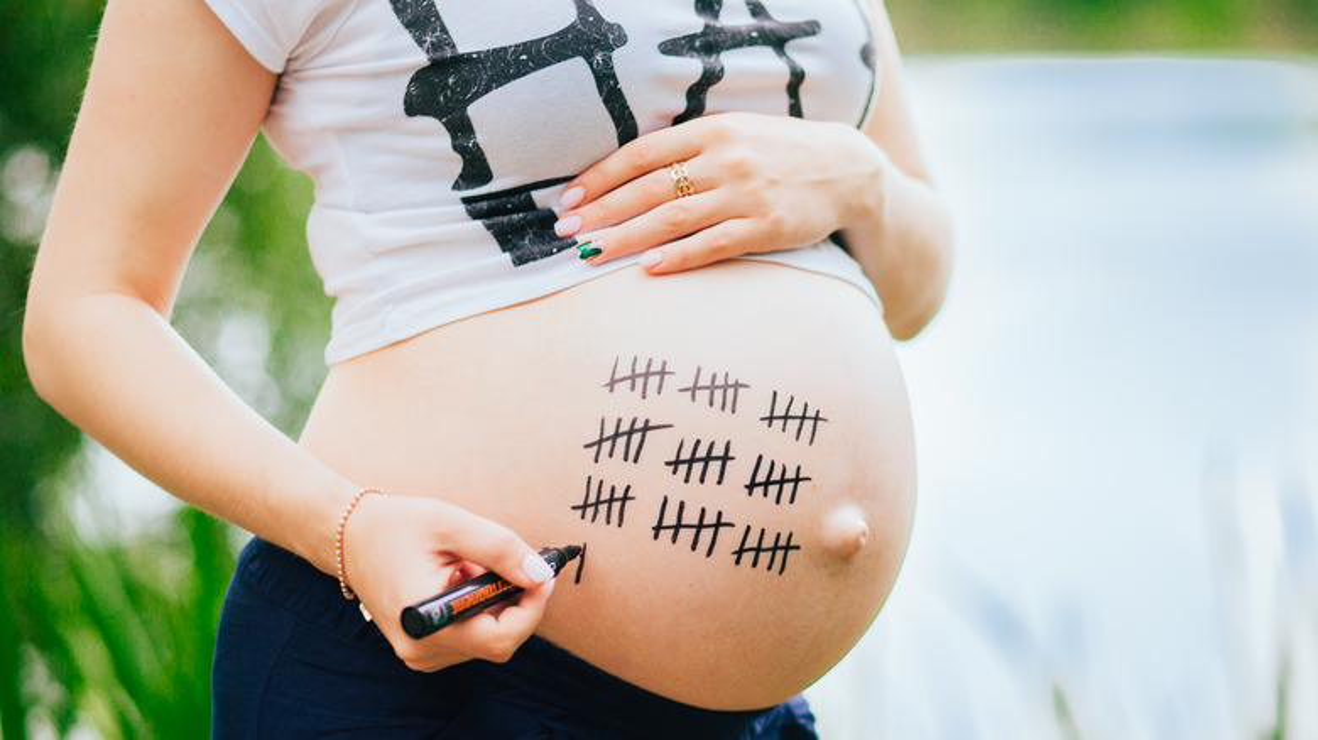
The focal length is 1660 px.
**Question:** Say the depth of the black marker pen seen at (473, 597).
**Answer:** 35.5 inches.

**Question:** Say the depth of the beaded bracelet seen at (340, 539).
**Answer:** 37.4 inches.

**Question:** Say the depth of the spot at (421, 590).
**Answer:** 35.7 inches.

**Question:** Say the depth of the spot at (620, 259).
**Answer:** 42.0 inches.

